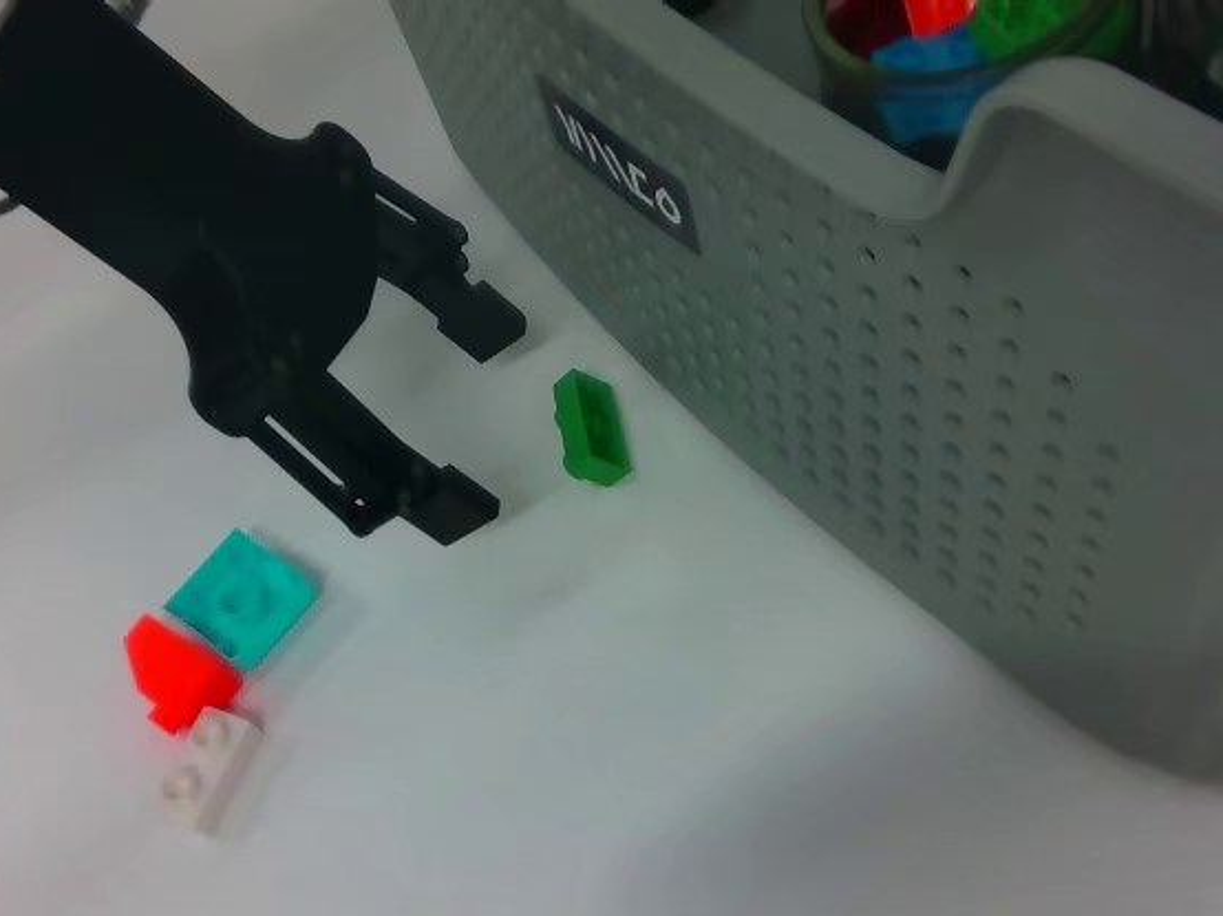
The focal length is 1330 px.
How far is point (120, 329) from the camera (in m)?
0.463
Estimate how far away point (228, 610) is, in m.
0.381
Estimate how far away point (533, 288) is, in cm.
42.2
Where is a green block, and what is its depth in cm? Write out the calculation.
Location: (588, 427)
Endpoints: (579, 372), (602, 485)
Apparent size = sqrt((602 - 579)^2 + (485 - 372)^2) = 115 px
Actual size: about 3.4 cm
Depth = focal length * actual size / apparent size = 1330 * 3.4 / 115 = 39.3 cm
